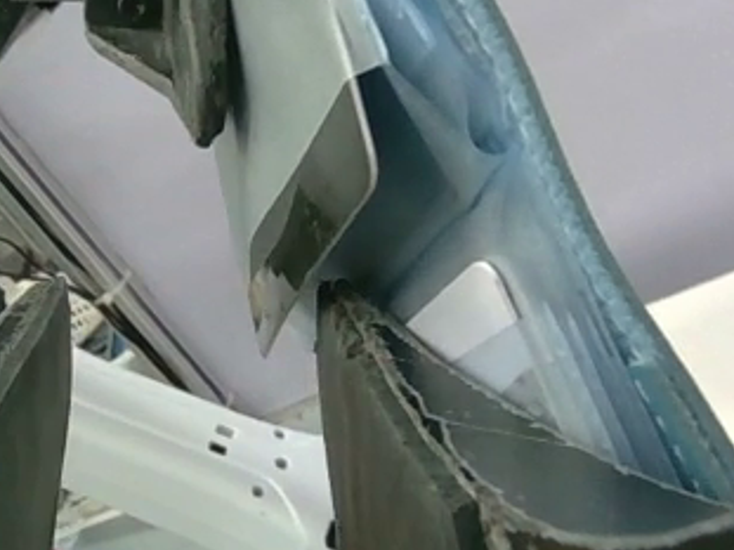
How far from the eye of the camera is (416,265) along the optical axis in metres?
0.131

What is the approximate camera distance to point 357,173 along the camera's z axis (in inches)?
4.59

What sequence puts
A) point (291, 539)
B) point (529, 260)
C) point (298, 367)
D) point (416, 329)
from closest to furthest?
point (529, 260), point (416, 329), point (291, 539), point (298, 367)

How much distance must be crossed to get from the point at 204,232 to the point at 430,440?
0.707 meters

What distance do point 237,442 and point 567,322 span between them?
1.233 ft

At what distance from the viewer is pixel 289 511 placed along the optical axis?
1.501 feet

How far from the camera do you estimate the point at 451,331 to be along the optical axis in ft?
0.425

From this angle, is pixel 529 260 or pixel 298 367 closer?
pixel 529 260

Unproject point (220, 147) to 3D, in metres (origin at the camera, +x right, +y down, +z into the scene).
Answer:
(-0.024, -0.021, 0.162)

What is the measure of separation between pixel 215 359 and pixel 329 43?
0.759m

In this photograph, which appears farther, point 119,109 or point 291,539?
point 119,109

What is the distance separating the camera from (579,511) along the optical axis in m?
0.073

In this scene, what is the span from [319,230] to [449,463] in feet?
0.170

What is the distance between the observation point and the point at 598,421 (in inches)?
4.42

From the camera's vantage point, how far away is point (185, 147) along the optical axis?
0.742 m

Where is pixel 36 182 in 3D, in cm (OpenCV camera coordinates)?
(-25.5, -7.0, 75.8)

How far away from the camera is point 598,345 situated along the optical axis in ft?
0.361

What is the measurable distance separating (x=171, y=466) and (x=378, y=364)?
0.369 m

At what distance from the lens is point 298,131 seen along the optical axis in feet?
0.417

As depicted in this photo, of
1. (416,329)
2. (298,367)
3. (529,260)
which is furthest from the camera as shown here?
(298,367)

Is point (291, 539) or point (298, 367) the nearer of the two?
point (291, 539)

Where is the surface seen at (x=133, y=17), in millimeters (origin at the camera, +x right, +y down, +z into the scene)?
(-49, -54, 206)
